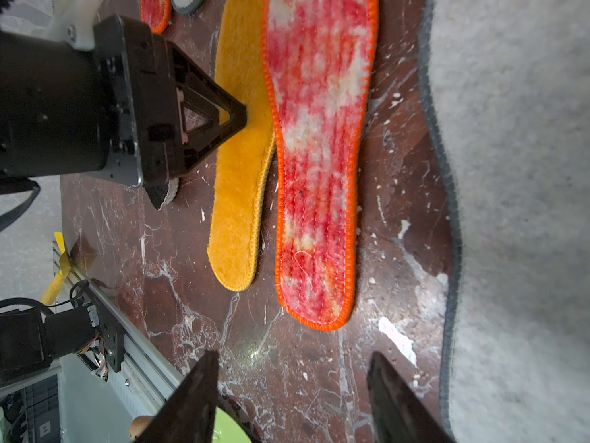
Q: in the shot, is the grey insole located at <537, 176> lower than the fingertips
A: No.
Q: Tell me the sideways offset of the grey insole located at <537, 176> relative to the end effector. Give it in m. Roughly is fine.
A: To be in line with the grey insole located at <537, 176>, the fingertips should slide 0.10 metres to the right.
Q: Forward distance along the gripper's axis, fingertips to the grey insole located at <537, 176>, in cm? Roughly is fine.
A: Along where the gripper points, the separation between its tips and the grey insole located at <537, 176> is 4 centimetres.
